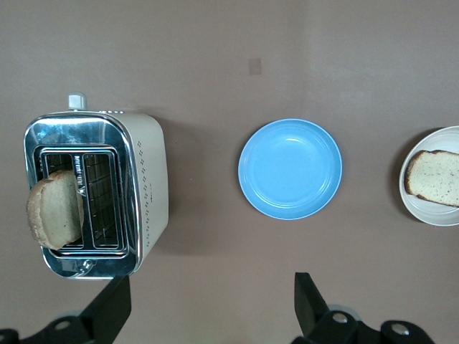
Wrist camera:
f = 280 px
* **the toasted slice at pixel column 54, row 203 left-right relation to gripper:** Left.
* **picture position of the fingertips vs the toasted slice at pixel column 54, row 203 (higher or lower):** Lower.
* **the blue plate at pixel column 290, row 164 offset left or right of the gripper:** Right 0.125 meters.
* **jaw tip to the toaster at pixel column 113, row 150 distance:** 0.271 meters.
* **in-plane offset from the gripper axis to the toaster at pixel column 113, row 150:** Left 0.148 meters, up 0.076 meters.
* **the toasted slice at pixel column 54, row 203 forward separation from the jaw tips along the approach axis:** 0.204 meters.
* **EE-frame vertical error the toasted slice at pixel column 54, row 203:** Up 0.006 meters.
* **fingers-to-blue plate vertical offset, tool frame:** Up 0.049 meters.
